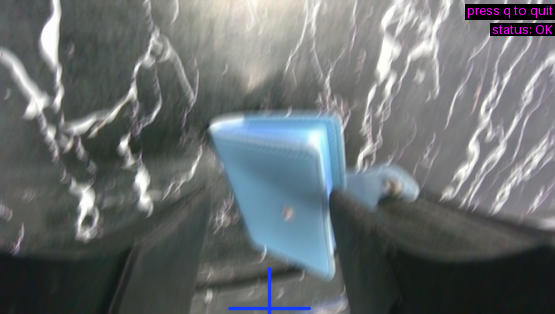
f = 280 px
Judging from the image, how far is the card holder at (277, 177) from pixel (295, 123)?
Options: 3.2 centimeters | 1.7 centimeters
3.2 centimeters
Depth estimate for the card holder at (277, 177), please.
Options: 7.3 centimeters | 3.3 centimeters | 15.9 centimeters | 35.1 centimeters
15.9 centimeters
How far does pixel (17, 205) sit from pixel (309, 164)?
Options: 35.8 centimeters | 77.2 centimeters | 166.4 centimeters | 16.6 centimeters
16.6 centimeters
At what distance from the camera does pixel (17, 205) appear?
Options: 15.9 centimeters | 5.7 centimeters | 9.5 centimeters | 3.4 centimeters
15.9 centimeters
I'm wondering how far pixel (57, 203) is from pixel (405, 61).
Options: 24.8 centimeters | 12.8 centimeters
24.8 centimeters
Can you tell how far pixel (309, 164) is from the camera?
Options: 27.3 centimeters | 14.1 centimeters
14.1 centimeters
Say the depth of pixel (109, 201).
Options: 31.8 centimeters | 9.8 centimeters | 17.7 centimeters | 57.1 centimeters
17.7 centimeters
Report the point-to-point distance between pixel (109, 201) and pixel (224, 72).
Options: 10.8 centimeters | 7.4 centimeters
10.8 centimeters
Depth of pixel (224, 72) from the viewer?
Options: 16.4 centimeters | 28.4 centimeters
16.4 centimeters
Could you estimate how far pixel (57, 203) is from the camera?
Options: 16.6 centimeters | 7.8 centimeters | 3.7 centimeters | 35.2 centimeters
16.6 centimeters
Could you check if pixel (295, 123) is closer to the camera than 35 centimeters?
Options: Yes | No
Yes
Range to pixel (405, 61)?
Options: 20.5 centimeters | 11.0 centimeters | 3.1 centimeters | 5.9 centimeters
20.5 centimeters
